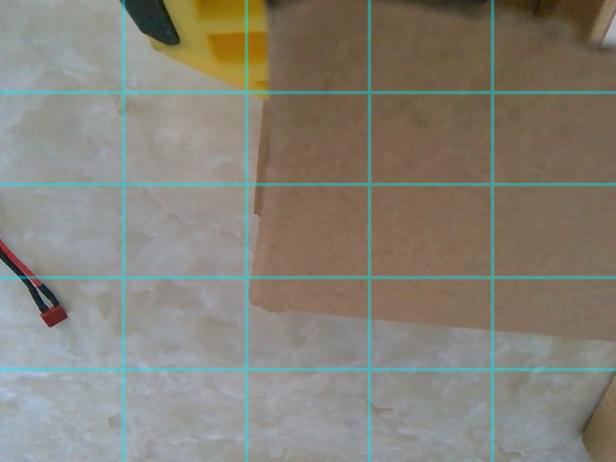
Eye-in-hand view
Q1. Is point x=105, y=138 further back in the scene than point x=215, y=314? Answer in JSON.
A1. {"result": false}

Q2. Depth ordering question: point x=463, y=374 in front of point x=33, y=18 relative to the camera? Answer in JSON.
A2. {"result": false}

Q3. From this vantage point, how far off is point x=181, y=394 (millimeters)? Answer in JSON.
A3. {"result_mm": 312}

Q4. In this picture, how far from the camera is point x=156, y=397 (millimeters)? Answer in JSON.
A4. {"result_mm": 311}

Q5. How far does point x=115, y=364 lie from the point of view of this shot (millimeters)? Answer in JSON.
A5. {"result_mm": 295}

